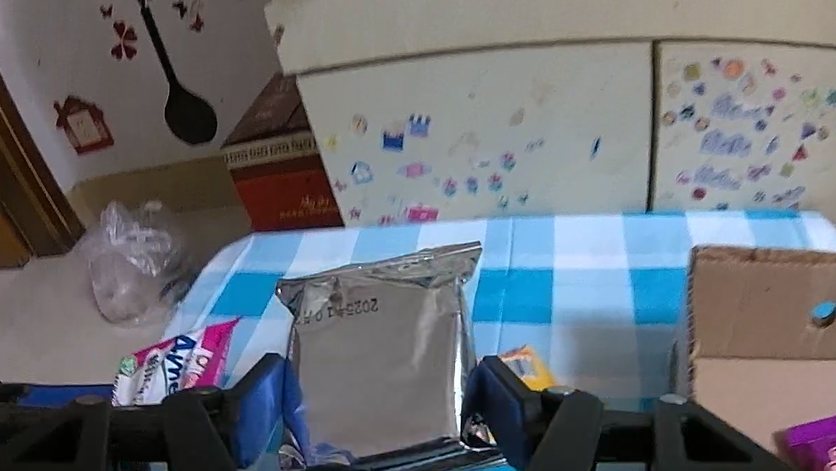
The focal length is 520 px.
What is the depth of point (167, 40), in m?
0.904
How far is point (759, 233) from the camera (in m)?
0.328
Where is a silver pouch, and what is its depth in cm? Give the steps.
Position in the image: (380, 354)
Opposite edges: (288, 377), (475, 359)
Apparent size = sqrt((475 - 288)^2 + (377 - 359)^2) = 188 px
Physical size: about 4.8 cm
Distance from the camera = focal length * physical size / apparent size = 520 * 4.8 / 188 = 13.3 cm
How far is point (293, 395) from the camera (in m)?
0.128
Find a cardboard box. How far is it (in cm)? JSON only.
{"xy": [772, 367], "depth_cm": 23.4}
